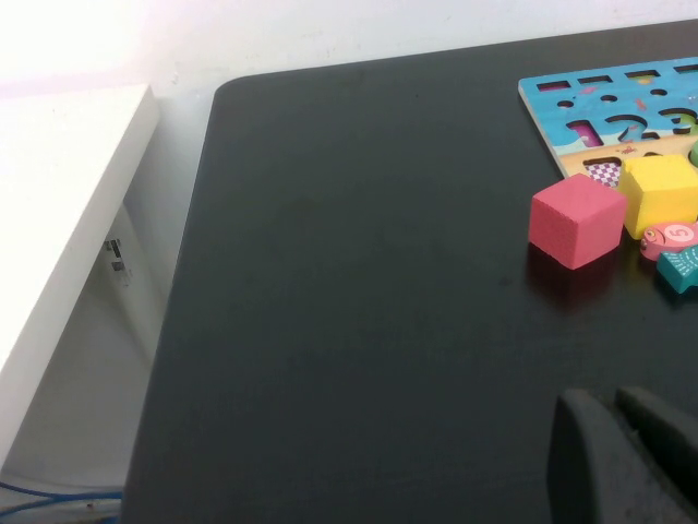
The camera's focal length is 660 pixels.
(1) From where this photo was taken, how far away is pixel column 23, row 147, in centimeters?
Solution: 53.9 cm
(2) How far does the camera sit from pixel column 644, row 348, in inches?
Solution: 12.5 in
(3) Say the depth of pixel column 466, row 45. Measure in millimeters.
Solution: 630 mm
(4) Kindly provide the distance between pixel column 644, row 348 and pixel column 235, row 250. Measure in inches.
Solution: 9.5 in
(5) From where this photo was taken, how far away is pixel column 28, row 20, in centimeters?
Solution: 59.5 cm
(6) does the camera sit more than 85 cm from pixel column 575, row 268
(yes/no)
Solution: no
